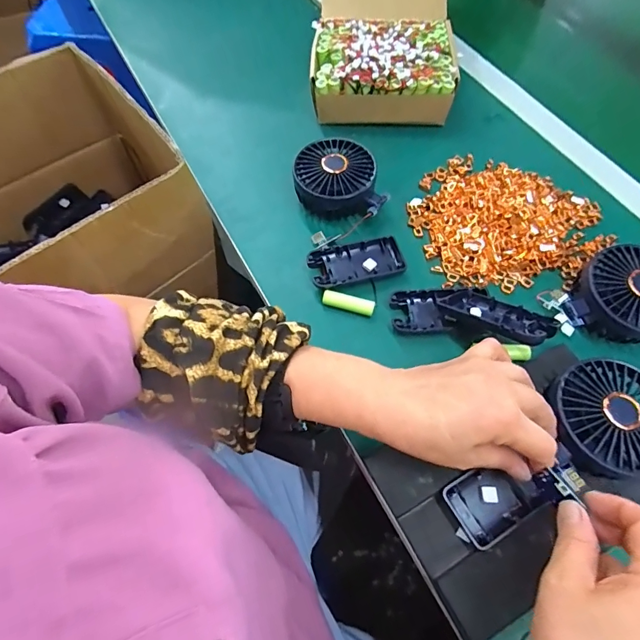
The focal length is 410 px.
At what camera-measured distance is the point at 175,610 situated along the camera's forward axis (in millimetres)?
190

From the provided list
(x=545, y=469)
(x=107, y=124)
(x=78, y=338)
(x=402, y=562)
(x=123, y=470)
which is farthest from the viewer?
(x=402, y=562)

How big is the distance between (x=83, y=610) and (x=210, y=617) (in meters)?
0.068

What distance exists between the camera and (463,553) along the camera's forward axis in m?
0.288

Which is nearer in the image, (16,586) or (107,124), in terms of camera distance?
(16,586)

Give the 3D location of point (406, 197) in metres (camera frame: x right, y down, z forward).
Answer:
(0.097, -0.138, 0.458)

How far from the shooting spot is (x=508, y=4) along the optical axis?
74.1 centimetres

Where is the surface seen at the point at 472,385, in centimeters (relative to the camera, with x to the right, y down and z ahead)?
(9.7, 4.2, 26.0)

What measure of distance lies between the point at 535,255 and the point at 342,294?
0.204 meters

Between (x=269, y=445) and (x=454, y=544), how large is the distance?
0.501ft

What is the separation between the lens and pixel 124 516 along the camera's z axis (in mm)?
187

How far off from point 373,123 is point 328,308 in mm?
258

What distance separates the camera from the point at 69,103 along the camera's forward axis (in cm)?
51.4

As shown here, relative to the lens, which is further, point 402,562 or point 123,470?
point 402,562

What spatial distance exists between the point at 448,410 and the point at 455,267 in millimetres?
202

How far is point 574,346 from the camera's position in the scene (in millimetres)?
376

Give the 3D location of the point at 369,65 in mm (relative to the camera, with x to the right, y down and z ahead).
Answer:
(57, -291, 465)

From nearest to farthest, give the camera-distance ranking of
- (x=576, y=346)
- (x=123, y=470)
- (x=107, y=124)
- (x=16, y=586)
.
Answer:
(x=16, y=586), (x=123, y=470), (x=576, y=346), (x=107, y=124)

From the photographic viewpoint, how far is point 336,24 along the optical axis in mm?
514

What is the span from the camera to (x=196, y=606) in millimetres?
200

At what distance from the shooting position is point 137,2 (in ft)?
2.315

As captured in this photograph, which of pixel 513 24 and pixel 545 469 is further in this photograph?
pixel 513 24

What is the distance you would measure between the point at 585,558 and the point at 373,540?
827 millimetres
